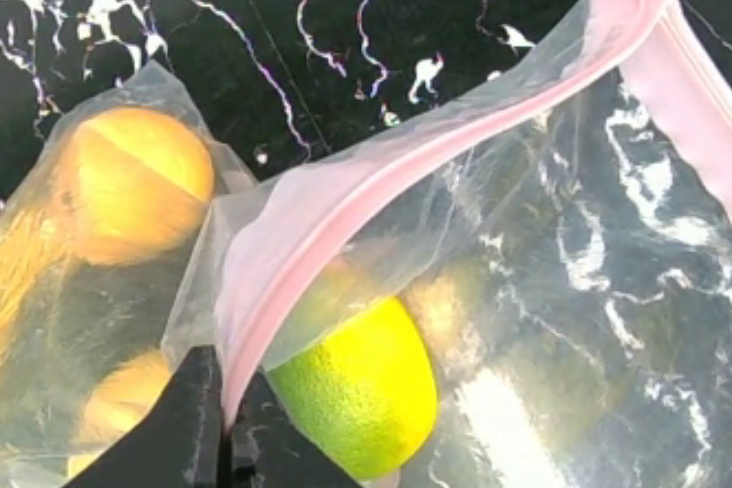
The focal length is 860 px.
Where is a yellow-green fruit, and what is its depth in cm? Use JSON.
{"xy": [362, 394], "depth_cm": 20.1}
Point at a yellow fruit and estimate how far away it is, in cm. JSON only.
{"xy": [137, 173], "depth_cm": 23.5}
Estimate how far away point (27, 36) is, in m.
0.406
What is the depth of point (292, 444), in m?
0.104
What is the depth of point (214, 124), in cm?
39.4
